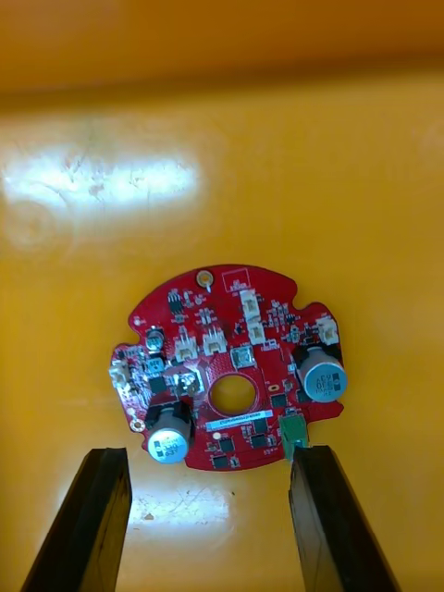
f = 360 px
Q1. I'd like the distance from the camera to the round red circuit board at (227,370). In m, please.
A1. 0.145

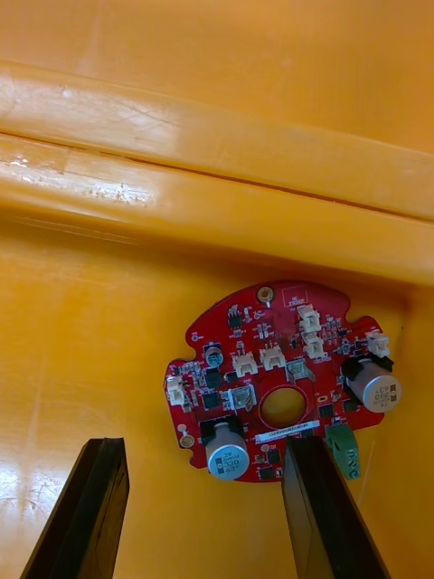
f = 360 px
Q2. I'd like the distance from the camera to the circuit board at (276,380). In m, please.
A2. 0.144

